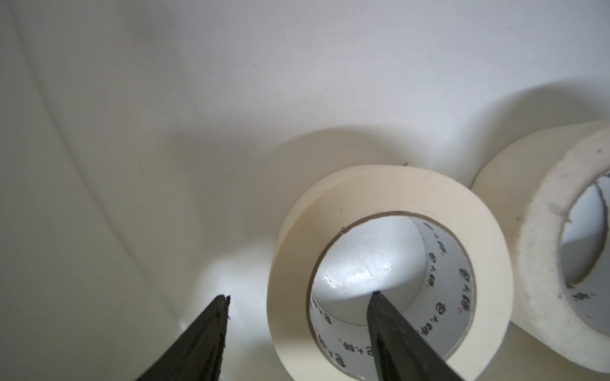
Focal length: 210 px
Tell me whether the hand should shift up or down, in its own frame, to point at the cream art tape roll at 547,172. Up.
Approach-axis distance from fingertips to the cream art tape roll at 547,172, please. ~0.025 metres.
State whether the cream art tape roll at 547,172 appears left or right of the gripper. Right.
